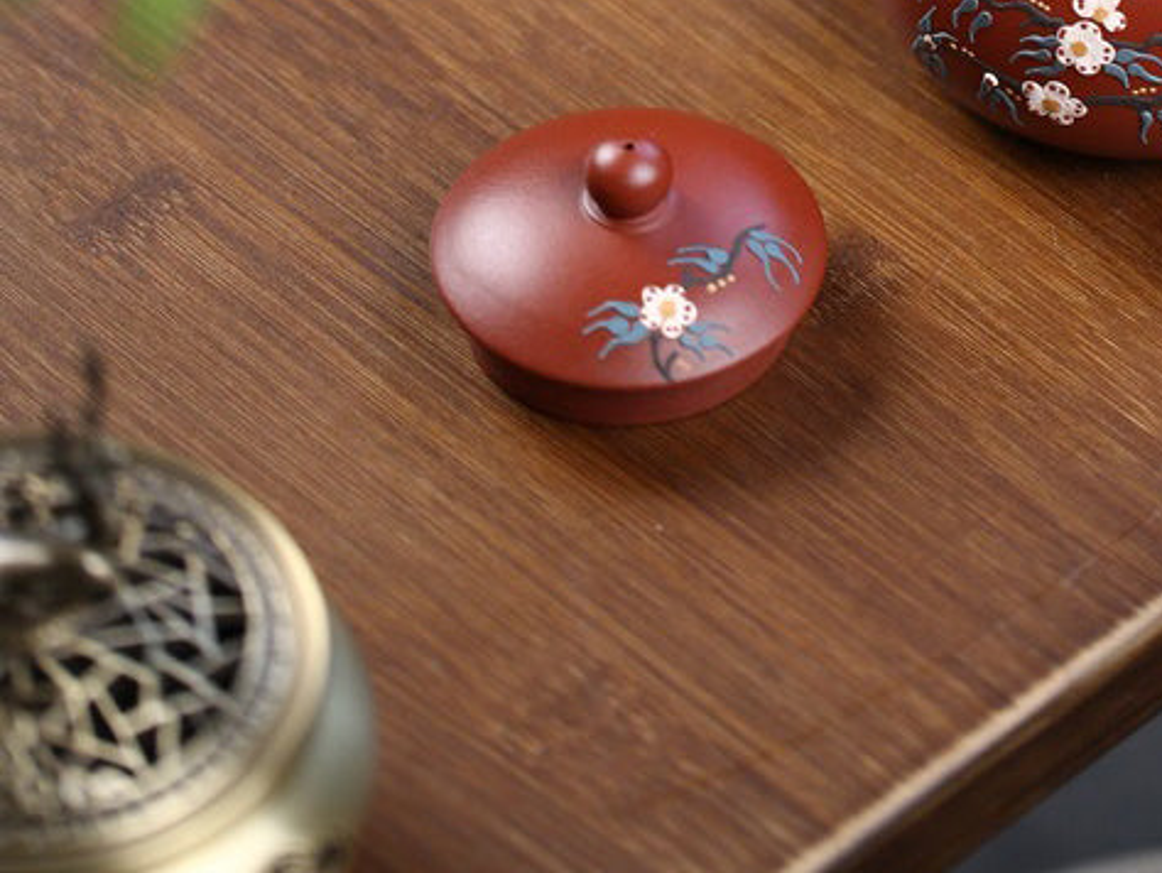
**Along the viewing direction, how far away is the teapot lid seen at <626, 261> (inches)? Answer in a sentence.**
The camera is separated from the teapot lid seen at <626, 261> by 32.7 in.

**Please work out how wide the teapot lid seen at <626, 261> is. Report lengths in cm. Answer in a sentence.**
The estimated width of the teapot lid seen at <626, 261> is 6.3 cm.

